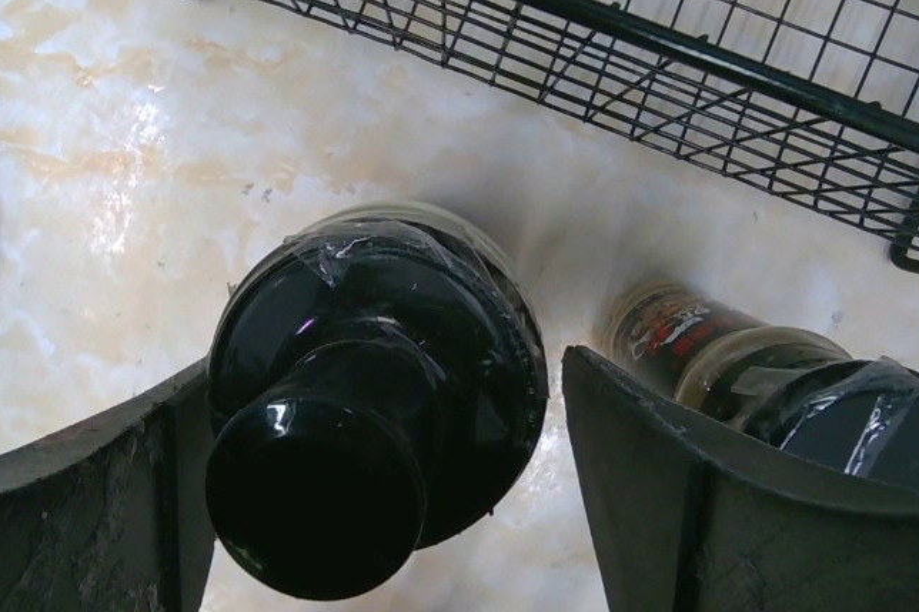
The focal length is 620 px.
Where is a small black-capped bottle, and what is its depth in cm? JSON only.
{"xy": [380, 394], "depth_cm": 7.9}
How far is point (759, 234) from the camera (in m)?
0.200
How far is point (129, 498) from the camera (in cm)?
8.7
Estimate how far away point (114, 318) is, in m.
0.215
